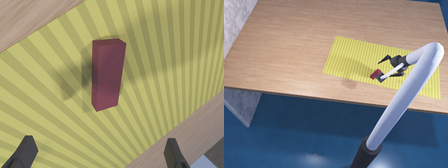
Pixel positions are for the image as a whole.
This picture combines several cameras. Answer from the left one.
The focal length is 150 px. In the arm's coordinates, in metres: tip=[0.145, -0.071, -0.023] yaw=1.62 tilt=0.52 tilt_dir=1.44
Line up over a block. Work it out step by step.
Block: at (107, 72)
Going straight down, the gripper lands at: (73, 91)
Gap right in the picture ≈ 0.031 m
Gap up in the picture ≈ 0.021 m
Picture right, in the arm's axes = (cos(yaw), sin(yaw)) = (cos(1.62), sin(1.62)) = (-0.049, 0.999)
Picture up, in the arm's axes = (-sin(yaw), cos(yaw)) = (-0.999, -0.049)
Move = gap right × picture right + gap up × picture up = 0.031 × (-0.049, 0.999) + 0.021 × (-0.999, -0.049) = (-0.022, 0.030) m
Goal = tip + move = (0.145, -0.071) + (-0.022, 0.030) = (0.123, -0.041) m
Distance to move = √((-0.022)² + 0.030²) = 0.037 m
Lined up to begin with (within 0.02 m)? 0.037 ≥ 0.02, so no
